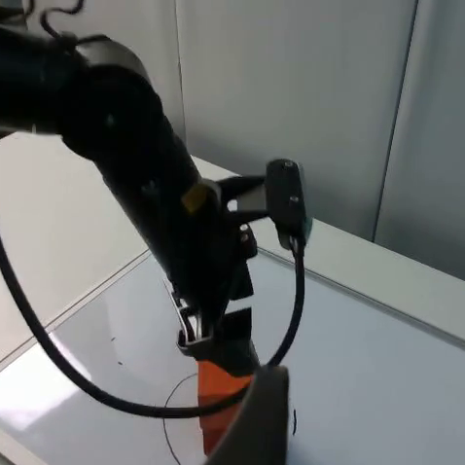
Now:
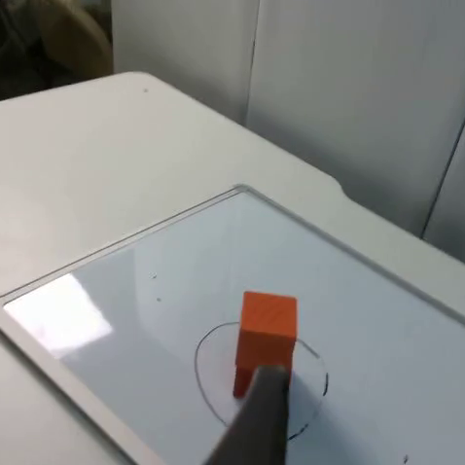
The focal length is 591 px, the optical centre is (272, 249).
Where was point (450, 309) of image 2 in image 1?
[407, 313]
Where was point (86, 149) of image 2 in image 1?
[26, 209]
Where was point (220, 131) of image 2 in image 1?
hidden
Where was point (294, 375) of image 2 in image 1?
hidden
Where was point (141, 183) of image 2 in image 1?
[87, 236]
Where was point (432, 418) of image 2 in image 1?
[402, 432]
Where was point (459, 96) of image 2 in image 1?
[383, 100]
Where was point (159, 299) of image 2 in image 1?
[121, 360]
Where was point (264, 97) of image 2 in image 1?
[197, 121]
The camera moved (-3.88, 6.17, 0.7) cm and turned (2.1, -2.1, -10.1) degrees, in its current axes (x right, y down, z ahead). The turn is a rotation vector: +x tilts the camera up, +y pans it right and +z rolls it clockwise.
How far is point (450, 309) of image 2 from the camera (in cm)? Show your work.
In image 1: (407, 313)
Lens distortion: small
Corrected for the turn = (407, 313) rotated by (-2.1, 2.1, 10.1) degrees = (415, 361)
Disparity in y = 361 − 309 = 52 px
Pixels from centre = 361 − 249 = 112 px
Depth = (focal length × move down − pixels from centre × move ahead) ÷ disparity = (591 × 6.17 − 112 × 0.7) ÷ 52 = (3646.47 − 78.4) ÷ 52 = 3568.07 ÷ 52 = 68.6 cm
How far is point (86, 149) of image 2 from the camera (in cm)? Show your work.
In image 1: (26, 209)
Lens distortion: small
Corrected for the turn = (26, 209) rotated by (-2.1, 2.1, 10.1) degrees = (60, 191)
Disparity in y = 191 − 149 = 42 px
Pixels from centre = 191 − 249 = -58 px
Depth = (focal length × move down − pixels from centre × move ahead) ÷ disparity = (591 × 6.17 − (-58) × 0.7) ÷ 42 = (3646.47 − (-40.6)) ÷ 42 = 3687.07 ÷ 42 = 87.8 cm
